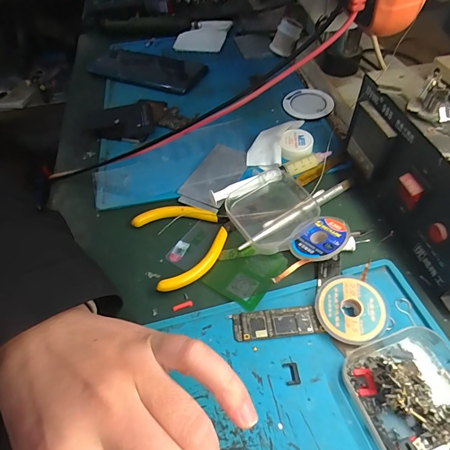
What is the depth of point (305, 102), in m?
0.372
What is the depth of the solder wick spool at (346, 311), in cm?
21.6
